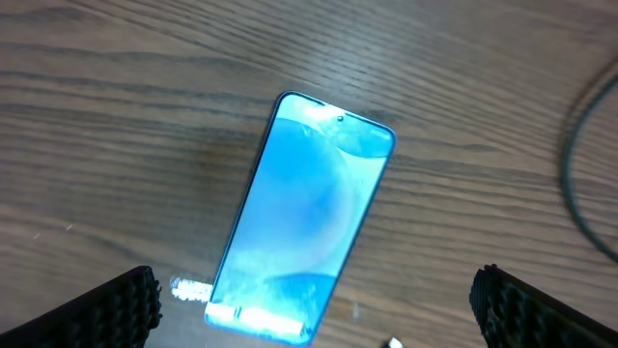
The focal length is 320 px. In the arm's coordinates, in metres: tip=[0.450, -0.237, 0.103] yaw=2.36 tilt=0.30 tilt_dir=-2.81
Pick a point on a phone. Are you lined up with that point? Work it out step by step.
Phone: at (326, 148)
Where the gripper would land: (286, 200)
Offset right in the picture ≈ 0.024 m
Offset up in the picture ≈ 0.032 m
Picture right, in the arm's axes = (cos(yaw), sin(yaw)) = (cos(2.36), sin(2.36)) = (-0.710, 0.704)
Picture up, in the arm's axes = (-sin(yaw), cos(yaw)) = (-0.704, -0.710)
Move = offset right × picture right + offset up × picture up = 0.024 × (-0.710, 0.704) + 0.032 × (-0.704, -0.710) = (-0.040, -0.006) m
New position = tip + move = (0.450, -0.237) + (-0.040, -0.006) = (0.410, -0.243) m
Length of the move = √((-0.040)² + (-0.006)²) = 0.040 m
Lined up (within 0.02 m)? 0.040 ≥ 0.02, so no
